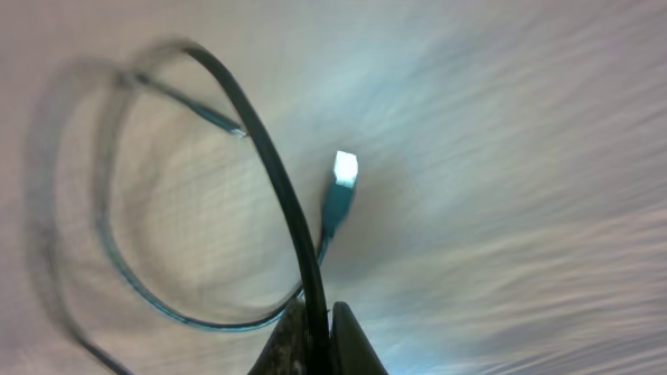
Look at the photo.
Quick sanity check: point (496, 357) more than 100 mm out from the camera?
yes

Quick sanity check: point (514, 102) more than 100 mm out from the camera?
yes

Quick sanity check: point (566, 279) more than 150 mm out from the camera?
yes

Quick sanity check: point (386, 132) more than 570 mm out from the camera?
no

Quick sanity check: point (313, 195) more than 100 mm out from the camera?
yes

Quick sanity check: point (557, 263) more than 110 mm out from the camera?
yes

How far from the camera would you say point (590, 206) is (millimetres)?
roughly 228 mm

